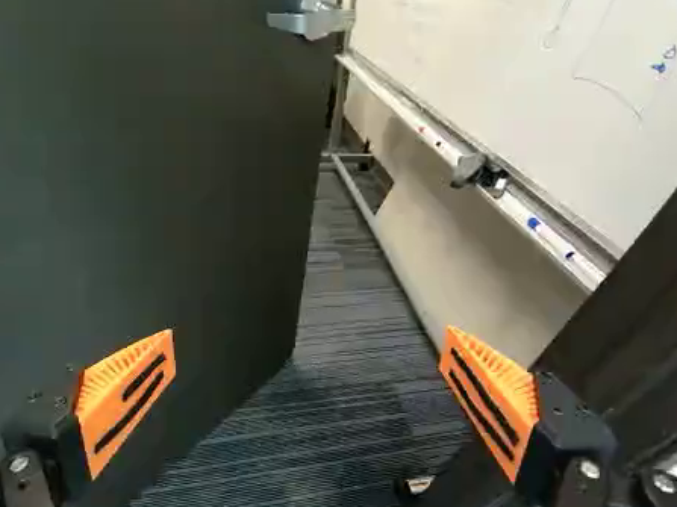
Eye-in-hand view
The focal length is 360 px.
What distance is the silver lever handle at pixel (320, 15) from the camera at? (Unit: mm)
It's roughly 512 millimeters from the lens.
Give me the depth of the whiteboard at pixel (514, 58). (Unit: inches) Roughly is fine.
The depth is 34 inches.
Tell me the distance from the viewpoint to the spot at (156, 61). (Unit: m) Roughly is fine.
The camera is 0.39 meters from the spot at (156, 61).
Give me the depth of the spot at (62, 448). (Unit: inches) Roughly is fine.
That's 4 inches.
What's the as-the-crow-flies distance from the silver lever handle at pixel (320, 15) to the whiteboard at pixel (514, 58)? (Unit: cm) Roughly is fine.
They're about 56 centimeters apart.
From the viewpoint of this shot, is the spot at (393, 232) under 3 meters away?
yep
